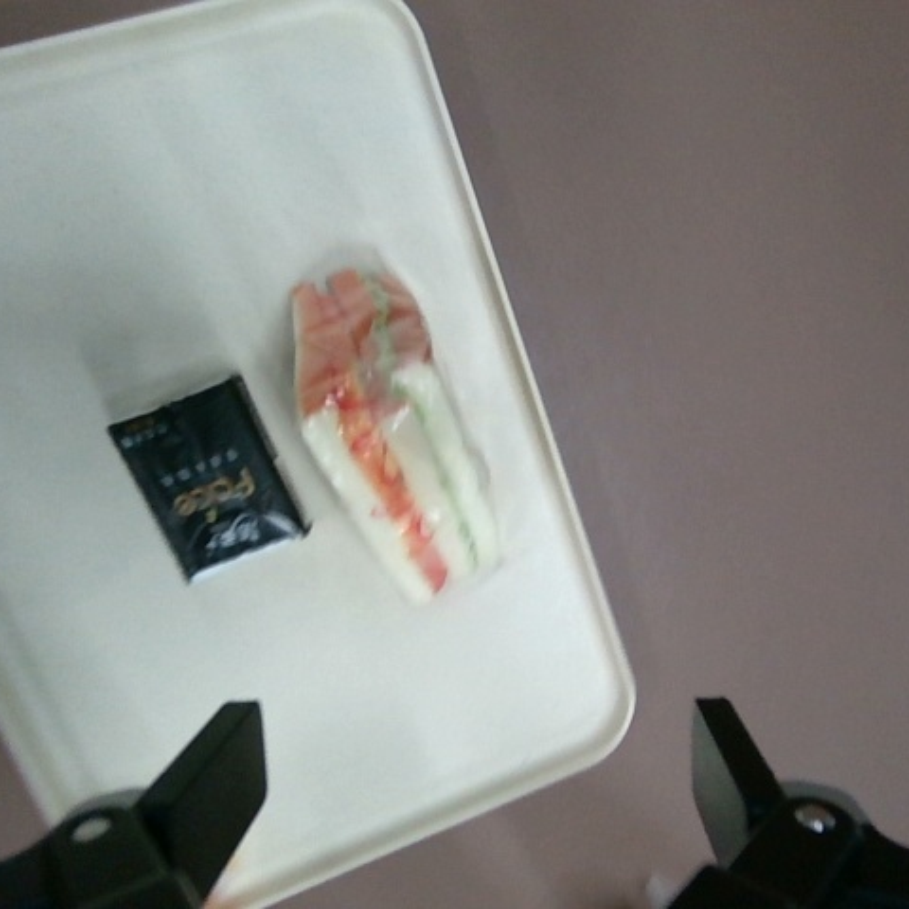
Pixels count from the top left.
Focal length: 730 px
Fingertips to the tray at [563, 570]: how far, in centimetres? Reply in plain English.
20.9 cm in a straight line.
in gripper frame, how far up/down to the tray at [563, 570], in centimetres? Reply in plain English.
It's 3.0 cm down in the gripper's frame.
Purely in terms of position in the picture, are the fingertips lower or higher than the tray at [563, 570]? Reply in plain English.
The fingertips are lower in the picture.
